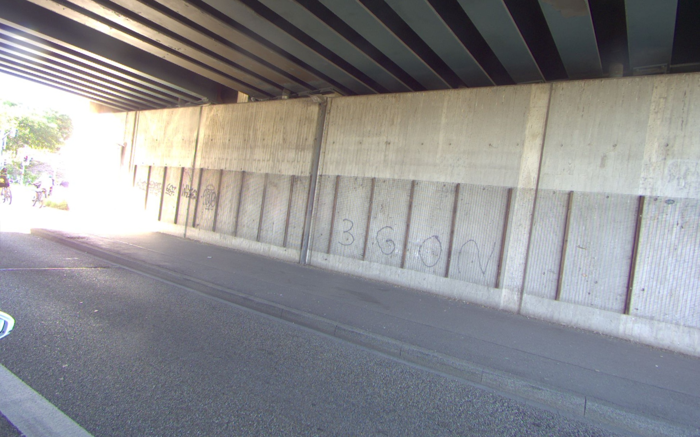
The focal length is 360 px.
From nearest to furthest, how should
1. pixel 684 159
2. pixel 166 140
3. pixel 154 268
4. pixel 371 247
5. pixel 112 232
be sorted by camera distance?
pixel 684 159 → pixel 154 268 → pixel 371 247 → pixel 112 232 → pixel 166 140

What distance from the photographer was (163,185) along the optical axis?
44.4 ft

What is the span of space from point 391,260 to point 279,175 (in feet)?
14.1

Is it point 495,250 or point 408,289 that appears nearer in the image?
point 495,250

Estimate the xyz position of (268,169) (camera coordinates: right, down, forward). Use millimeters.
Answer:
(-2484, -1707, 10817)

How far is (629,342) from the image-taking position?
20.0ft

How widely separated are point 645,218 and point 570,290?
1.69 meters

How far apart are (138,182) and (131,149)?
1.58 meters

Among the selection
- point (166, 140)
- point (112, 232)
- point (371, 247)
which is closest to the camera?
point (371, 247)

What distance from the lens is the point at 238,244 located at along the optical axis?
1133 centimetres

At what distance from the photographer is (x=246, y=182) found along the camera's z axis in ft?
37.2

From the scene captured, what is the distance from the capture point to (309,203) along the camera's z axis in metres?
9.81

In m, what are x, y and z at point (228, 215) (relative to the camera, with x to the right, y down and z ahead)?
(-4.00, -0.41, 11.68)

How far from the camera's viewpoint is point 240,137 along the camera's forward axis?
11527mm

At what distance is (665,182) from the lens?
241 inches

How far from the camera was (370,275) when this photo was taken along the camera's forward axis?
8857mm

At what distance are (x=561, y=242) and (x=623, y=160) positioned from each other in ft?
5.67

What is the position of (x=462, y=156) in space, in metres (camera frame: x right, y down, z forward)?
(2.43, -1.52, 7.89)

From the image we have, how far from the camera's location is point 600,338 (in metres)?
6.11

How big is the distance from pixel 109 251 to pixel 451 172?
8240mm

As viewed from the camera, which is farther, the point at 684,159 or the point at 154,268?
the point at 154,268

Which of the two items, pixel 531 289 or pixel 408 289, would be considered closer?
pixel 531 289

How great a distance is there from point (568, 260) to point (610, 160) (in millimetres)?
1877
